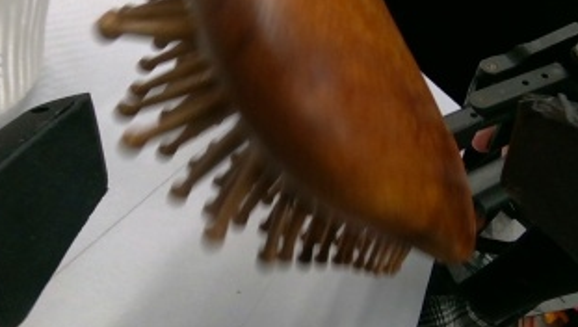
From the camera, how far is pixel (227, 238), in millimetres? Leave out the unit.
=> 256
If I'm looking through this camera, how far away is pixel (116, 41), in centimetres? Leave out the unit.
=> 29.5
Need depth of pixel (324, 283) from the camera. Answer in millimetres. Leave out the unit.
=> 278
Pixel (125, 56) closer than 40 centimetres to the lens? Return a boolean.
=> true
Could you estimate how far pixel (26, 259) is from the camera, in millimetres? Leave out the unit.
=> 65
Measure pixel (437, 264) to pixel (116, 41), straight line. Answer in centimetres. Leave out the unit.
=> 31.7
